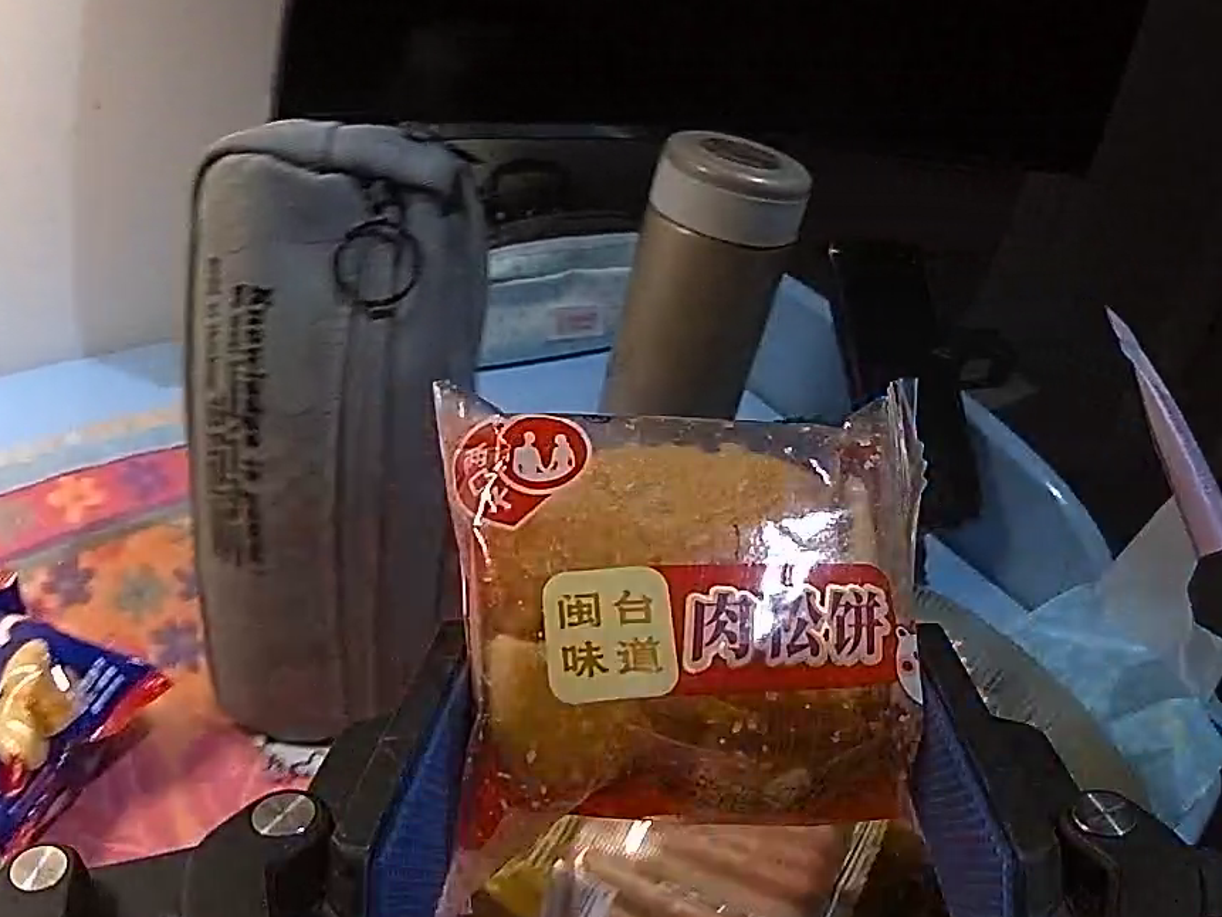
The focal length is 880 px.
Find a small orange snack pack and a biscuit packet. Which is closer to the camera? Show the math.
Small orange snack pack: pixel (690, 633), depth ≈ 9.6 cm
Biscuit packet: pixel (13, 704), depth ≈ 21.6 cm
Depths: 9.6 < 21.6
Closer to the camera: small orange snack pack
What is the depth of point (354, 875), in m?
0.070
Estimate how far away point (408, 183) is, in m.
0.225
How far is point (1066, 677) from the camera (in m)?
0.367
